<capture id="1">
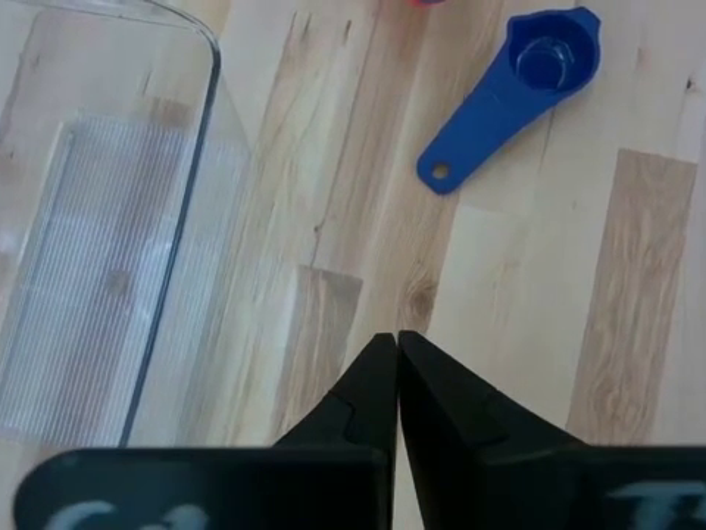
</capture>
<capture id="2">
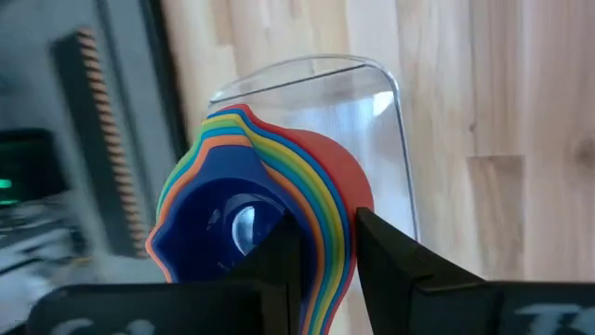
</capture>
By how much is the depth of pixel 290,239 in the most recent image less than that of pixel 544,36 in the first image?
20.6cm
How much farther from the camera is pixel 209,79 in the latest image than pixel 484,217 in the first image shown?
7.4cm
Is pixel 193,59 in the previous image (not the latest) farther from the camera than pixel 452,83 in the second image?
Yep
